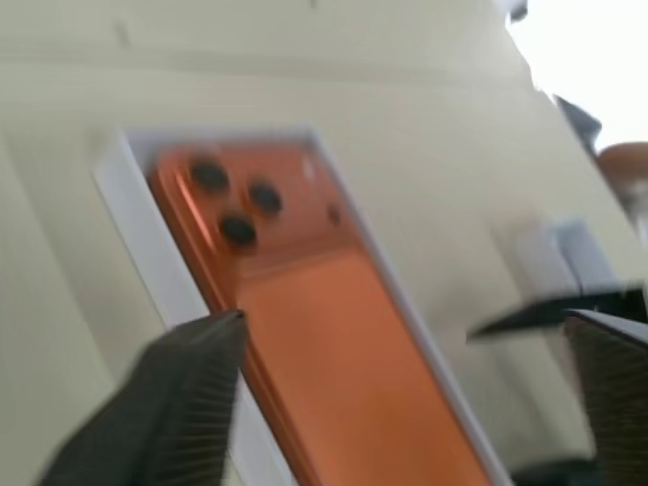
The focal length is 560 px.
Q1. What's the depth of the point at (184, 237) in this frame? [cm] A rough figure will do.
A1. 16 centimetres

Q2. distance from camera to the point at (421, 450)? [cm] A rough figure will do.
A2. 18 centimetres

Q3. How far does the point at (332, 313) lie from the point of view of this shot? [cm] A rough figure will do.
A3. 18 centimetres

